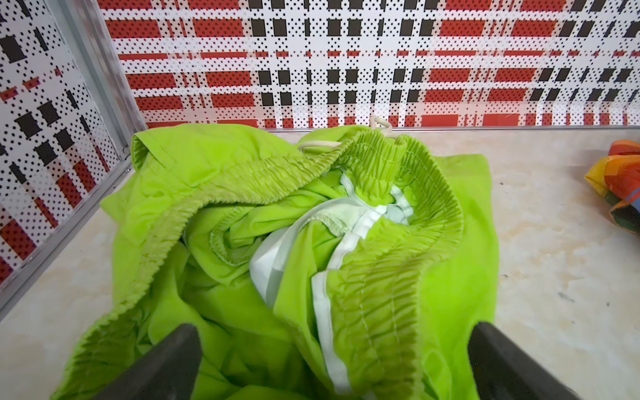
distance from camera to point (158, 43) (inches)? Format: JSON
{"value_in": 16.0}
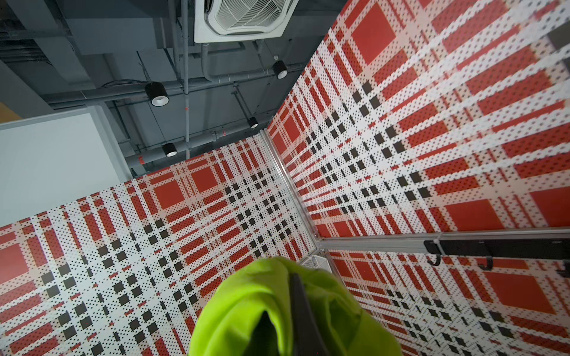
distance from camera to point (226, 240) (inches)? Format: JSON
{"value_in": 26.8}
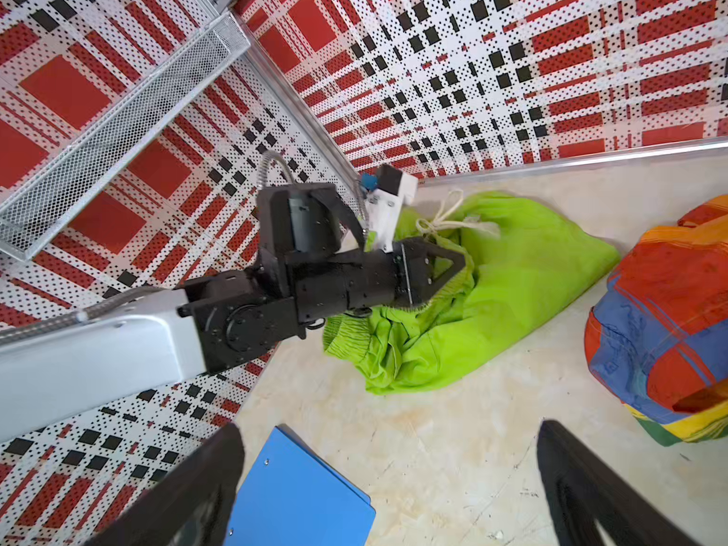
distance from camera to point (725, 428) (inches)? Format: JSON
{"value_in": 8.2}
